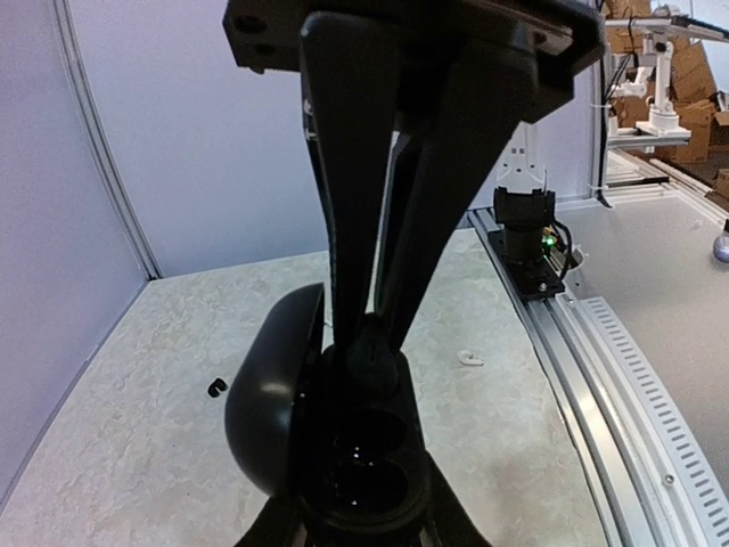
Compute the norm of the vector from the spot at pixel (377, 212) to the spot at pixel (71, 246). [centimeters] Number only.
76.7
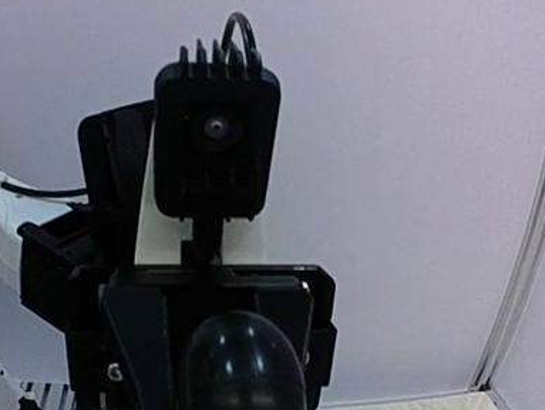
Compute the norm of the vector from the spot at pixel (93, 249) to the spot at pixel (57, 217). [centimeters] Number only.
4.7
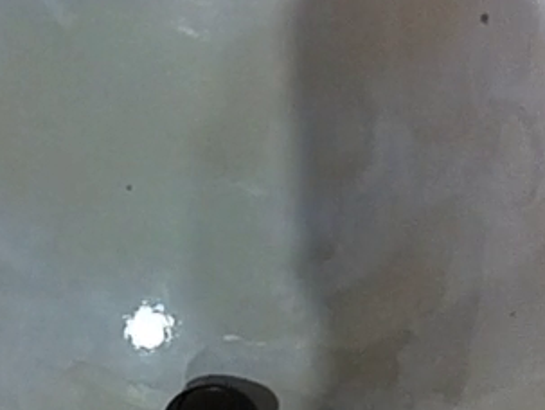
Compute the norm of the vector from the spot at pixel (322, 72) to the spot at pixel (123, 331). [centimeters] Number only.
5.3
